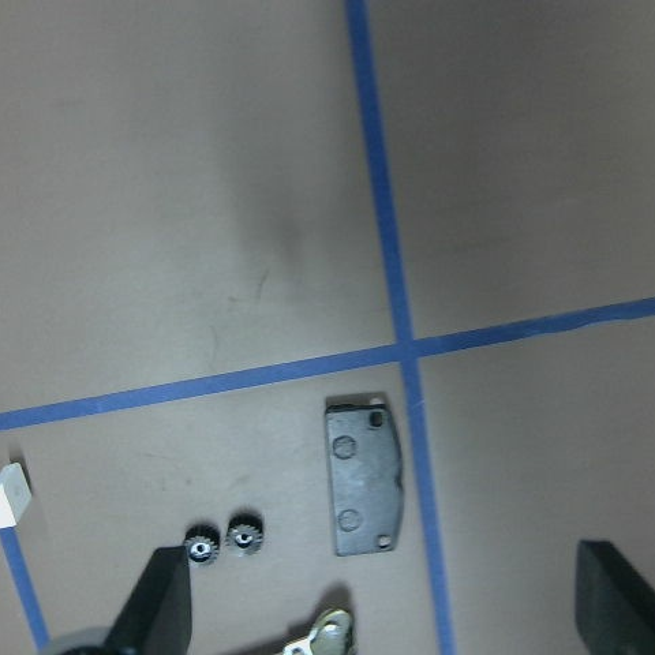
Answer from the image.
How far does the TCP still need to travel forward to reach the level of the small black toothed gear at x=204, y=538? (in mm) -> Approx. 193mm.
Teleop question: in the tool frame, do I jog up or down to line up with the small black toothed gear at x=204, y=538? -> Down.
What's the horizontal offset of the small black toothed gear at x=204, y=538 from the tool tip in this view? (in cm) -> Left: 8.6cm.
